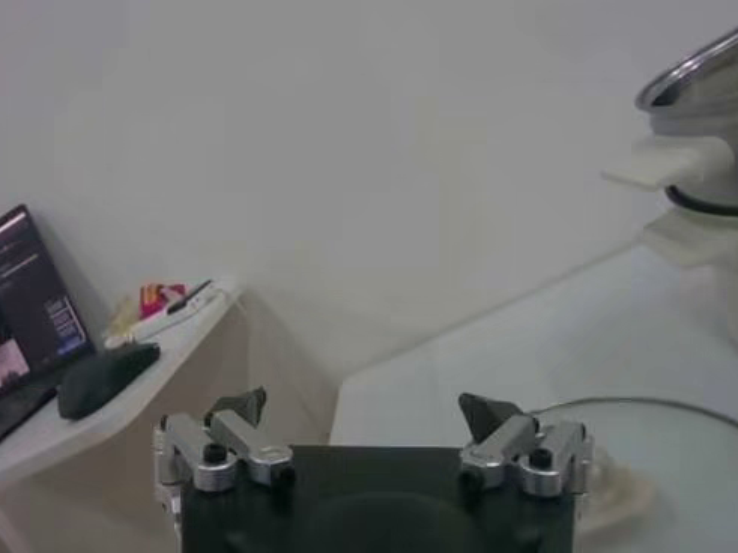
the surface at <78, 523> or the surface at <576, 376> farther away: The surface at <78, 523>.
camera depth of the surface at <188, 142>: 66.3 centimetres.
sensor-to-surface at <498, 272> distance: 68.1 centimetres.
